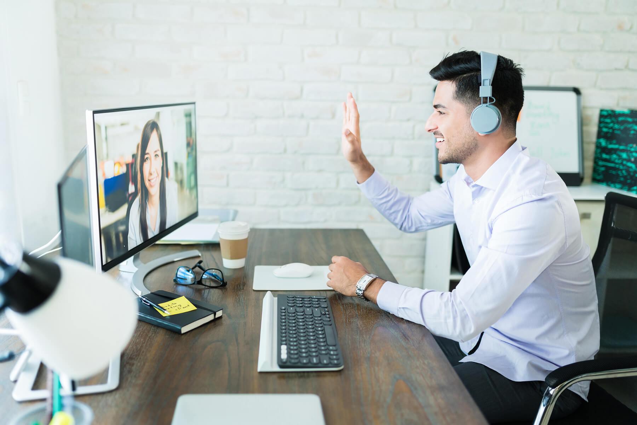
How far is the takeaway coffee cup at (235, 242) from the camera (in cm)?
139.1
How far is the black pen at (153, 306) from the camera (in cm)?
109.8
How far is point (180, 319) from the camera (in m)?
1.049
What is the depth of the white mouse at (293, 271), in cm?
134.0
